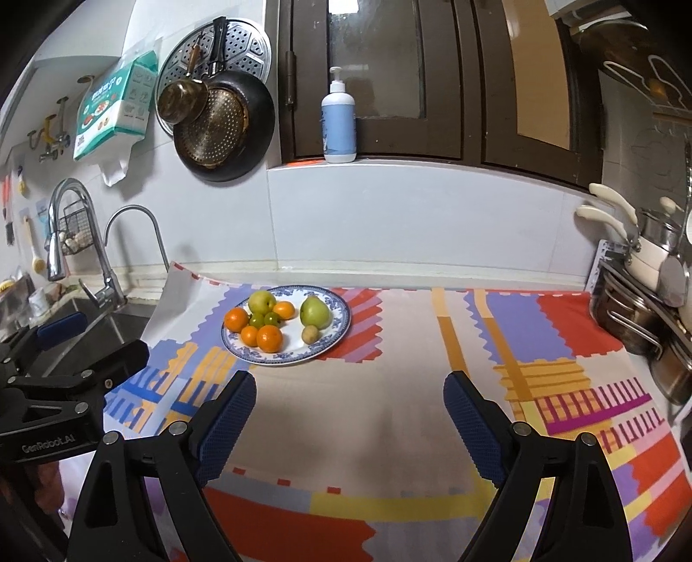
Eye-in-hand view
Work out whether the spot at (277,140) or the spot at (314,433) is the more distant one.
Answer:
the spot at (277,140)
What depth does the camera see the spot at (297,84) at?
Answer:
~38.7 cm
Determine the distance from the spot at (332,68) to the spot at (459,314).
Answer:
~49.0 cm
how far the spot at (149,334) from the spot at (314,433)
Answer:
~39.0 cm
